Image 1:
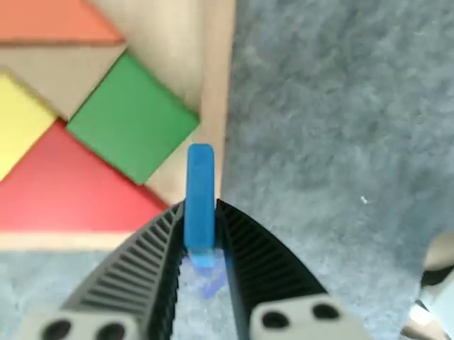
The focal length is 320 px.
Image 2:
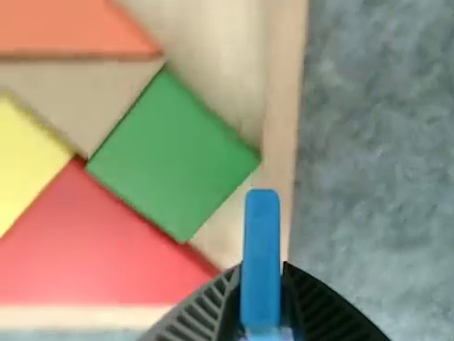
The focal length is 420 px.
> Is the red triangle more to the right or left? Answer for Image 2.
Left
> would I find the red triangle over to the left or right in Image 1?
Left
